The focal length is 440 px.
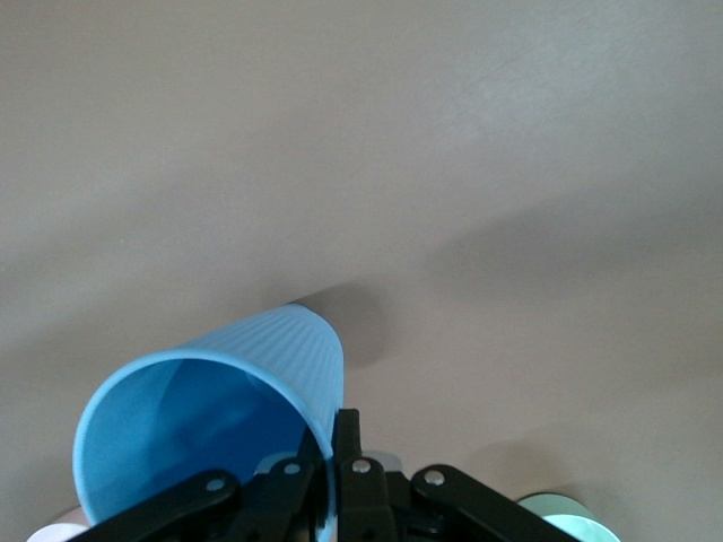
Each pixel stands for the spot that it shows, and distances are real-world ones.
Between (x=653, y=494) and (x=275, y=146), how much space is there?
484 millimetres

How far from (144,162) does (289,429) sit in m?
0.299

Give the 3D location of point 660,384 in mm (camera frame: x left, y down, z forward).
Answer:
(-271, 102, 397)

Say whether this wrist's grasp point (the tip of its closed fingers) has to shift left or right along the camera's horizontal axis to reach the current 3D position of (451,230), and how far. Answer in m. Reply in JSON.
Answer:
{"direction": "right", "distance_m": 0.087}

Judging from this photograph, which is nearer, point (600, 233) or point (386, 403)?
point (600, 233)

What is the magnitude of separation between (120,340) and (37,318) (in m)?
0.087

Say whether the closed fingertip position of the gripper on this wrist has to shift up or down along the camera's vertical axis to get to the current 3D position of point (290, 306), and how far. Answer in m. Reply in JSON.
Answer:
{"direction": "up", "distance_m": 0.029}

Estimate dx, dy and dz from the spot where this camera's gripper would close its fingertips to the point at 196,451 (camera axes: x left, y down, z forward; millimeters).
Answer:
(58, 14, 14)

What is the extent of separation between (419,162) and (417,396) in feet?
0.715

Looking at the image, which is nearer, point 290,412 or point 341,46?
point 290,412

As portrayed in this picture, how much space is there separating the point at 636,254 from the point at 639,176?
67 millimetres

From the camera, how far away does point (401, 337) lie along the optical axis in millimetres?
407

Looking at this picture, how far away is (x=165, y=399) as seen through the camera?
0.562ft

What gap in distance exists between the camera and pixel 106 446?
5.50 inches

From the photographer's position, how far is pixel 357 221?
1.283ft

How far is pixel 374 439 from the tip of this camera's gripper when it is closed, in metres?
0.285

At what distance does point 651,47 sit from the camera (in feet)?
1.139

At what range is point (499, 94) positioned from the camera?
1.189 ft

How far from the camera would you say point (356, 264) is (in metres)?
0.398

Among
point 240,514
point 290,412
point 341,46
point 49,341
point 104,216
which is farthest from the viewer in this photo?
point 49,341

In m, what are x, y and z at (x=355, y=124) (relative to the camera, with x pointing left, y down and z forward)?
(0.008, -0.127, 0.376)

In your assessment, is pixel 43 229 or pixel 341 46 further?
pixel 43 229

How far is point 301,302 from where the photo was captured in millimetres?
408

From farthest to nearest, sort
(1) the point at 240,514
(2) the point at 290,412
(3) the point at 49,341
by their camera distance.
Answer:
(3) the point at 49,341, (2) the point at 290,412, (1) the point at 240,514

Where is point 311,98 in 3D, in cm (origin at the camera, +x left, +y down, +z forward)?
(4.6, -14.9, 37.4)

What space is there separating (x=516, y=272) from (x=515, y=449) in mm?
174

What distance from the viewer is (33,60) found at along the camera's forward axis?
1.259 feet
